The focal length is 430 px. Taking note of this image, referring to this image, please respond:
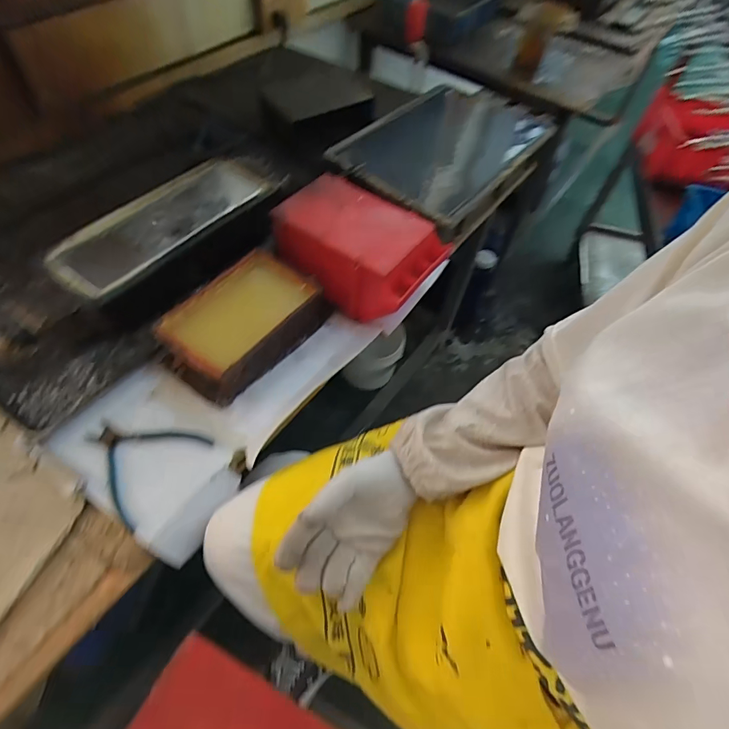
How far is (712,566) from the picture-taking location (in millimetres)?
189

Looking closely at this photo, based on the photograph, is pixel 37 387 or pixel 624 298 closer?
pixel 624 298

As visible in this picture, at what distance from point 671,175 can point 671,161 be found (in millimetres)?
60

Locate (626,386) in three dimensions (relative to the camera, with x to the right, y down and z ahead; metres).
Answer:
(0.159, 0.013, 0.261)

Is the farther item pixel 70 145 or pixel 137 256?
pixel 70 145

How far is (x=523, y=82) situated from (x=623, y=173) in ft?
2.06

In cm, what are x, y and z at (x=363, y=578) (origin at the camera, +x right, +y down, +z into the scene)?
(-0.1, 20.6, 41.2)

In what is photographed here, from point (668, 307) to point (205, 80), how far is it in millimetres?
1106

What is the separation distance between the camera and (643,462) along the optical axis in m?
0.23

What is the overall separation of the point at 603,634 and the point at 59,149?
155.1 cm

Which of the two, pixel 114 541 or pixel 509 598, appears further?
pixel 114 541

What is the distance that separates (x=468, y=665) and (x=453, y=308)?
48.09 inches

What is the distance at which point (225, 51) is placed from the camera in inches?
60.69

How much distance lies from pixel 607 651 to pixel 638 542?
6.2cm

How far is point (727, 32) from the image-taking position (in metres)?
0.99

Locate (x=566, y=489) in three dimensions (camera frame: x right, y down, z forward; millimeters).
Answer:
(129, 80, 274)

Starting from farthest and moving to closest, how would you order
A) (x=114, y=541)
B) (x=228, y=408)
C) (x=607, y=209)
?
(x=607, y=209)
(x=228, y=408)
(x=114, y=541)

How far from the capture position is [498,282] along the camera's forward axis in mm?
1752

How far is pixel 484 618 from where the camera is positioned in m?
0.37

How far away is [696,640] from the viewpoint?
0.19 m

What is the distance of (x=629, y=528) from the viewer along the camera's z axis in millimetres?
231

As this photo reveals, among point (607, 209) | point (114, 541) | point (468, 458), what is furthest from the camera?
point (607, 209)

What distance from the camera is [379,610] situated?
1.378ft
